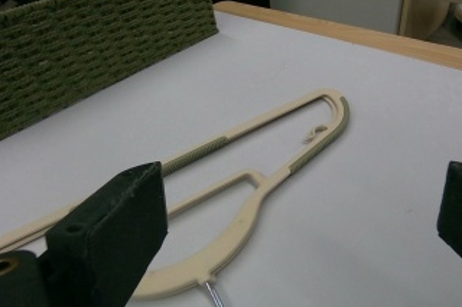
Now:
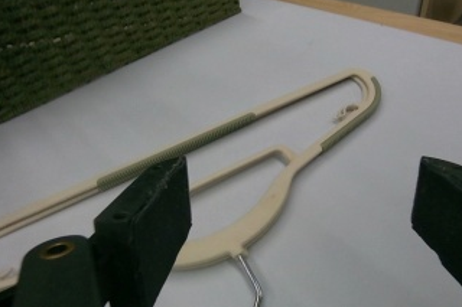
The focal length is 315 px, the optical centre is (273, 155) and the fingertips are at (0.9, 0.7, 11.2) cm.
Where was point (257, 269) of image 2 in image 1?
[224, 295]
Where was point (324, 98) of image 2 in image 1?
[294, 119]
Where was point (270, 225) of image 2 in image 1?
[238, 250]
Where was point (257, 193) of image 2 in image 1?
[227, 218]
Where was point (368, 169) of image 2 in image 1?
[336, 190]
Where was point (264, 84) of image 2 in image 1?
[238, 106]
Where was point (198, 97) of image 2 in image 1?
[173, 120]
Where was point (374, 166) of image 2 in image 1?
[341, 187]
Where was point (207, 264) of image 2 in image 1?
[175, 292]
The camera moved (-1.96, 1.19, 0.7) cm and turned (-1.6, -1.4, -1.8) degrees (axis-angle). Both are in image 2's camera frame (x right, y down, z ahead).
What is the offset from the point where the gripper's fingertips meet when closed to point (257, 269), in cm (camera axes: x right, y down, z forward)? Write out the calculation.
Same point in image 1: (224, 295)
Lens distortion: small
Corrected for the turn = (224, 295) rotated by (1.6, 1.4, 1.8) degrees = (228, 283)
Shift in x = 228 - 257 = -29 px
Pixels from centre = 228 - 273 = -45 px
Depth = (focal length * move right - pixels from centre * move ahead) / shift = (315 * (-1.96) - (-45) * 0.7) / (-29) = (-617.4 - (-31.5)) / (-29) = -585.9 / (-29) = 20.2 cm
Right of the camera = (x - centre x) * depth / focal length = (257 - 273) * 20.2 / 315 = -1.0 cm
Down from the camera = (y - centre y) * depth / focal length = (269 - 155) * 20.2 / 315 = 7.3 cm
From the fingertips = (right, down, depth) - fingertips = (-1.0, 7.3, 20.2) - (0.9, 0.7, 11.2) = (-1.9, 6.6, 9.0) cm
Would closing now pinch that exact spot? no
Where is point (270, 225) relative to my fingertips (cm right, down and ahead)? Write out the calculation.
Same point in image 1: (238, 250)
Lens distortion: small
Corrected for the turn = (238, 250) rotated by (1.6, 1.4, 1.8) degrees = (243, 239)
Shift in x = 243 - 270 = -27 px
Pixels from centre = 243 - 273 = -30 px
Depth = (focal length * move right - pixels from centre * move ahead) / shift = (315 * (-1.96) - (-30) * 0.7) / (-27) = (-617.4 - (-21)) / (-27) = -596.4 / (-27) = 22.1 cm
Right of the camera = (x - centre x) * depth / focal length = (270 - 273) * 22.1 / 315 = -0.2 cm
Down from the camera = (y - centre y) * depth / focal length = (225 - 155) * 22.1 / 315 = 4.9 cm
From the fingertips = (right, down, depth) - fingertips = (-0.2, 4.9, 22.1) - (0.9, 0.7, 11.2) = (-1.1, 4.2, 10.9) cm
Would closing now pinch that exact spot? no
